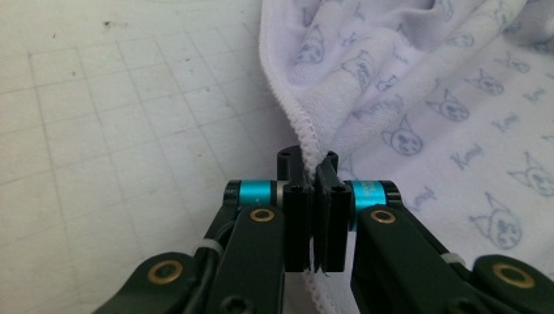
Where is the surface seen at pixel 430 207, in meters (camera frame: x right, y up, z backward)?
(0.068, -0.022, -0.126)

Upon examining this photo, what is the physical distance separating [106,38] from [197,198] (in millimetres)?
110

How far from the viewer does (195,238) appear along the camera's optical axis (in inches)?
4.16

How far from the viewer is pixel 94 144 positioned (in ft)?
0.389

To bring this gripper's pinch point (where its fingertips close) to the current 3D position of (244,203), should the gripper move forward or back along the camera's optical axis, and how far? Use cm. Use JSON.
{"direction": "back", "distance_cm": 3.2}

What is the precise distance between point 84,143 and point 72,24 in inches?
3.33

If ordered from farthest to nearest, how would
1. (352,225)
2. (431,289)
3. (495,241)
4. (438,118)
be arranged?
(438,118), (495,241), (352,225), (431,289)

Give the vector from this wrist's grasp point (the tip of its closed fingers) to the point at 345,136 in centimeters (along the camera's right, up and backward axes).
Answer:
(2.2, 1.7, -1.9)

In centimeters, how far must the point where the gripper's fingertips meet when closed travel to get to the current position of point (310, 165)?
2.2

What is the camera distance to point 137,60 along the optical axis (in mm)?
151

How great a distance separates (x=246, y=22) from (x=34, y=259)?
0.556 ft

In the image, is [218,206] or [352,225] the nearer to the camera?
[352,225]

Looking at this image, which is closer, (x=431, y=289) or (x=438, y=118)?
(x=431, y=289)

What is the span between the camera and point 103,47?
5.94 inches

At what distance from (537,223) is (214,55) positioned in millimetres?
190

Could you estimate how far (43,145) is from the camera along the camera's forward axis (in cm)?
11.4

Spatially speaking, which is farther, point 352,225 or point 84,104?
point 84,104

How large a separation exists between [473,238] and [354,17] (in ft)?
0.495

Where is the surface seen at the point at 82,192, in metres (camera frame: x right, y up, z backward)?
(-0.073, -0.014, -0.106)

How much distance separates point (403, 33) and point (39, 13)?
22.7 cm

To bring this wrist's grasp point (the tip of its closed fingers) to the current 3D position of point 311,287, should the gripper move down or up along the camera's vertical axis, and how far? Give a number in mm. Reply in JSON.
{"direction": "down", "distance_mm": 32}

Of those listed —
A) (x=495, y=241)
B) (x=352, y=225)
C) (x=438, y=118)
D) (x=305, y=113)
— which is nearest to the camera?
(x=352, y=225)

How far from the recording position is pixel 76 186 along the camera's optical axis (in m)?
0.107

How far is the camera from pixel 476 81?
0.205 meters

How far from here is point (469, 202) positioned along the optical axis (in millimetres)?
137

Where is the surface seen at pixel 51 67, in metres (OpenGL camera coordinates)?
(-0.109, 0.043, -0.136)

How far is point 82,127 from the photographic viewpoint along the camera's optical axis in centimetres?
12.2
